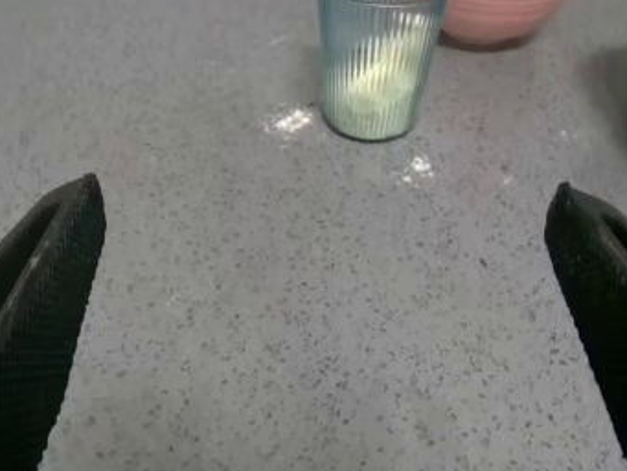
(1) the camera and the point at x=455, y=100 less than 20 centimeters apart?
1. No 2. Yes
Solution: 1. No
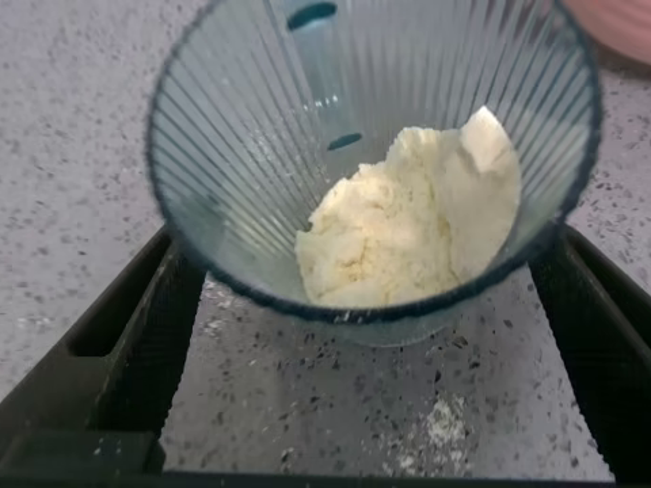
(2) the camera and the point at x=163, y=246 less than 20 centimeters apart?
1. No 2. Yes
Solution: 2. Yes
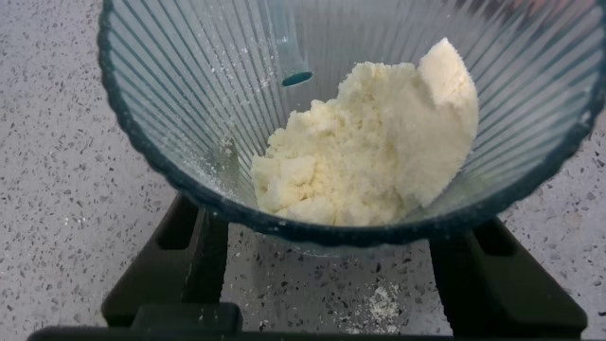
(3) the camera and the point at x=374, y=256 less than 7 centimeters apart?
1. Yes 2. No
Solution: 2. No
